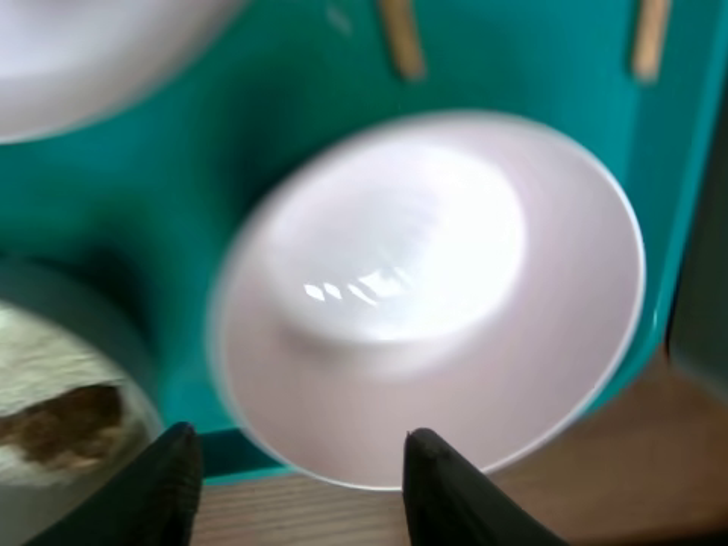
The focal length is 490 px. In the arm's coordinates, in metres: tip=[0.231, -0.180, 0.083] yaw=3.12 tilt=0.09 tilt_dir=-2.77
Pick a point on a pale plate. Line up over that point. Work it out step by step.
Pale plate: pixel (493, 381)
Spot straight below the gripper: (283, 285)
Error right in the picture ≈ 0.071 m
Error up in the picture ≈ -0.030 m
Picture right, in the arm's axes = (cos(yaw), sin(yaw)) = (cos(3.12), sin(3.12)) = (-1.000, 0.022)
Picture up, in the arm's axes = (-sin(yaw), cos(yaw)) = (-0.022, -1.000)
Move = error right · picture right + error up · picture up = 0.071 · (-1.000, 0.022) + (-0.030) · (-0.022, -1.000) = (-0.070, 0.032) m
New position = tip + move = (0.231, -0.180) + (-0.070, 0.032) = (0.161, -0.148) m
Distance to move = √((-0.070)² + 0.032²) = 0.077 m
Lined up already (within 0.02 m)? 0.077 ≥ 0.02, so no
